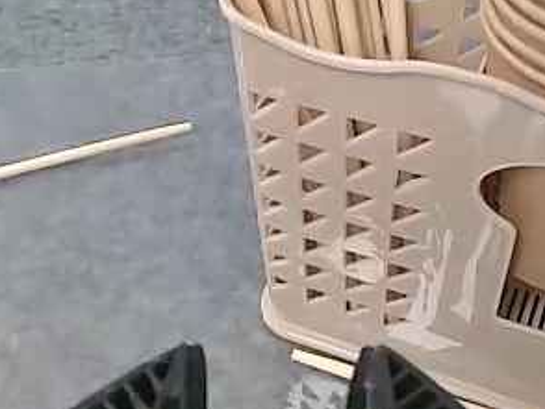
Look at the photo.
Estimate depth: the basket at <406, 230>. In inches, please. 10.4 in
Between the point at <282, 335> and the point at <367, 167>, which is further from where the shot was taken? The point at <282, 335>
If I'm looking through this camera, how far away is the point at <125, 267>, in inches? 14.7 in
Estimate depth: the point at <275, 19>. In inches, please. 10.0 in
Of the point at <93, 276> and the point at <17, 13>, which has the smaller depth? The point at <93, 276>
Tell me the distance from the viewpoint to the point at <169, 132>. In inches, please. 16.7 in
How far is the point at <169, 132> to the basket at <406, 230>, in inches? 7.6 in
